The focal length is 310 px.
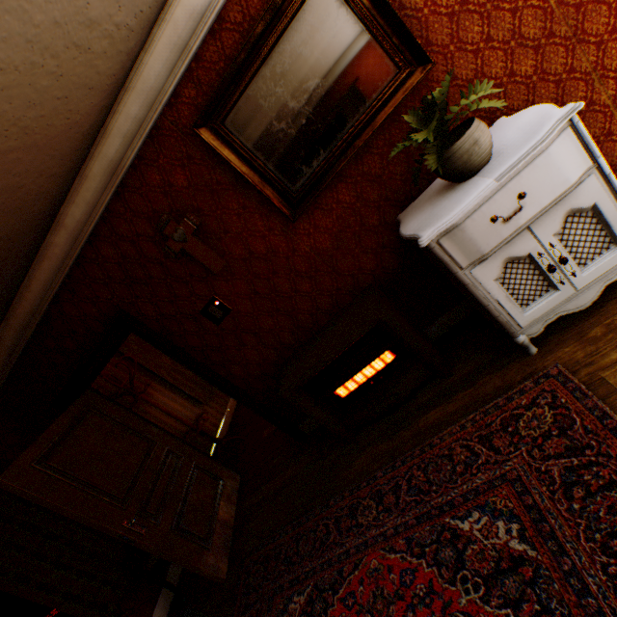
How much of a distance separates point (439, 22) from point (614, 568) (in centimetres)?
299

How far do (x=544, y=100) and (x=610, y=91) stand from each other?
0.42 metres

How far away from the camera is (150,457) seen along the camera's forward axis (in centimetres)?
354

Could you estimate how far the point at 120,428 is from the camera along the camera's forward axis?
11.6 ft

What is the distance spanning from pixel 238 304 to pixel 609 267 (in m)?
2.69

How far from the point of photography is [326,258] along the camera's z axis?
269 centimetres

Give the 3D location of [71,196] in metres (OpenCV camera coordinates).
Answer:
(-1.84, -0.87, 2.40)

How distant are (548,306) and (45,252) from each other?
3842 millimetres

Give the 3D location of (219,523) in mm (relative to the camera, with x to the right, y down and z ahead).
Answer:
(-1025, 2465, 3545)

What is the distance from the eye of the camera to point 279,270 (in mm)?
2750

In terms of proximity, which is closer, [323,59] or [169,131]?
[323,59]

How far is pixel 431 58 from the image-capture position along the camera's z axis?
1.98 meters

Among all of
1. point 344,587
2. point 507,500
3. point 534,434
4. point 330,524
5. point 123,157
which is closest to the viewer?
point 507,500

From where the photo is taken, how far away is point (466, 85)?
2.09 m

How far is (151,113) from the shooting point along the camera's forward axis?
7.20 ft

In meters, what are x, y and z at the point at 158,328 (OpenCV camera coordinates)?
(-1.49, 0.20, 3.07)

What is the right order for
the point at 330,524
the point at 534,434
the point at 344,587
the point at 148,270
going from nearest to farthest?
1. the point at 534,434
2. the point at 344,587
3. the point at 330,524
4. the point at 148,270

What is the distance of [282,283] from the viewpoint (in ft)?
9.21

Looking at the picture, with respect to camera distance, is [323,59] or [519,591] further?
[323,59]

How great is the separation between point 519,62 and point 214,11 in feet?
6.53

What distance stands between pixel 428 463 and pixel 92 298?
3246 millimetres

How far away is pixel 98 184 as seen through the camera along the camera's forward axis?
241cm

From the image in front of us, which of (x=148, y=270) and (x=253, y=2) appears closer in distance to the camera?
(x=253, y=2)
